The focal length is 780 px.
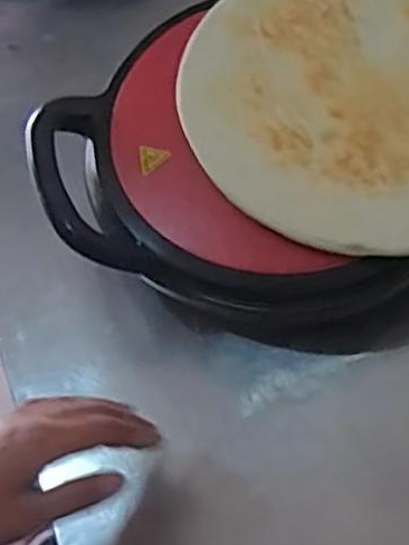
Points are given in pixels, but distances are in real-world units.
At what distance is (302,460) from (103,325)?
0.219 metres

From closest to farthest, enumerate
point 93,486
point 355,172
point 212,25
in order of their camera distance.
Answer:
point 93,486
point 355,172
point 212,25

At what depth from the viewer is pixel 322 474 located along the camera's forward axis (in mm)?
617

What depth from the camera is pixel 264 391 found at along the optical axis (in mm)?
632

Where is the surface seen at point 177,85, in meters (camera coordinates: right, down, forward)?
(-0.022, -0.155, 0.642)

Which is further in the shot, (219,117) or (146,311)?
(146,311)

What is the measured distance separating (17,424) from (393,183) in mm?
315

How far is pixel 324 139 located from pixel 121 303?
244 mm

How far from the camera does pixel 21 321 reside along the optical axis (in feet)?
2.346

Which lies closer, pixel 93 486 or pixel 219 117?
pixel 93 486

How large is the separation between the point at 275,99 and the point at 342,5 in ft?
0.406

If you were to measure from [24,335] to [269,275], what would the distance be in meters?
0.250

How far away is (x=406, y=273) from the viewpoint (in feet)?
1.897

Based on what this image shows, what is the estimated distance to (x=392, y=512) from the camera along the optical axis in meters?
0.599

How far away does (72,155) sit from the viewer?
688 mm

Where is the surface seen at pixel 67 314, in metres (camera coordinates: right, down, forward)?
(-0.122, 0.037, 0.717)

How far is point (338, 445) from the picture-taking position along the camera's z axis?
2.051 feet

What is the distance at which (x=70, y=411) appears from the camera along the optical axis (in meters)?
0.494

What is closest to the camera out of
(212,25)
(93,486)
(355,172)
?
(93,486)

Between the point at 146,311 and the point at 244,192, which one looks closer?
the point at 244,192

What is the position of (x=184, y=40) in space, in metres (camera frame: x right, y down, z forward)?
(-0.017, -0.200, 0.669)

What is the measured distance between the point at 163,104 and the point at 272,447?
291mm

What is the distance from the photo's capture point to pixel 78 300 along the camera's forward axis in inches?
28.21
